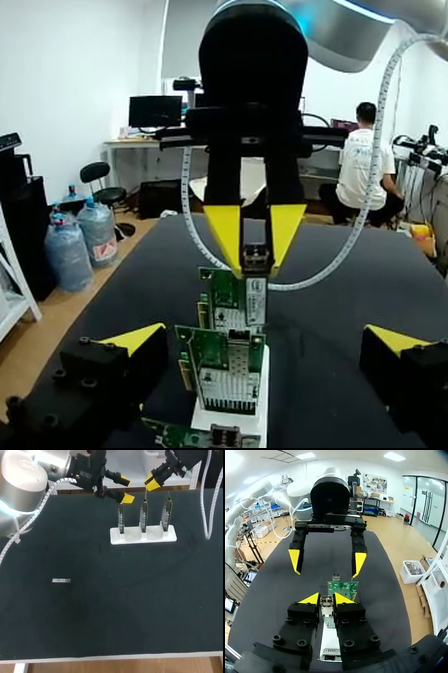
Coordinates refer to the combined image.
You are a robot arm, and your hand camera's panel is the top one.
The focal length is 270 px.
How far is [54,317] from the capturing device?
1.30 m

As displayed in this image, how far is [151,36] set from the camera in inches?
101.56

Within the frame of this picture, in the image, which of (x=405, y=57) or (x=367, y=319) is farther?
(x=405, y=57)

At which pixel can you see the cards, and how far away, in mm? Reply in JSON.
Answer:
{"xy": [224, 373], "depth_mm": 193}

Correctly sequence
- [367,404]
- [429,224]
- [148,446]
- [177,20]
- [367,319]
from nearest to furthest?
1. [148,446]
2. [367,404]
3. [367,319]
4. [429,224]
5. [177,20]

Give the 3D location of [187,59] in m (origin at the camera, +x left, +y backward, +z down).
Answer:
(0.484, -2.637, -1.864)

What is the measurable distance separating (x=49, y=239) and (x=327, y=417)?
65.49 inches

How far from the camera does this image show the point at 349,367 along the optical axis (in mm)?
287

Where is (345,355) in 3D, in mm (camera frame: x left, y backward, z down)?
(-159, -305, 179)

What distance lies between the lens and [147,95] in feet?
9.48

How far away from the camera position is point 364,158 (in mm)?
1663

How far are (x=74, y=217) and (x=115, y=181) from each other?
4.025 feet

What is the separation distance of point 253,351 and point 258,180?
1842 millimetres

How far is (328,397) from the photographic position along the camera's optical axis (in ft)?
0.82

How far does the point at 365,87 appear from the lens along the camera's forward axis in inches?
91.13

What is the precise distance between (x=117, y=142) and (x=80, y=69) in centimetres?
83.3

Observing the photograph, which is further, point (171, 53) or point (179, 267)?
point (171, 53)

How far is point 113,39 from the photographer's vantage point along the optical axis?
2.15 meters
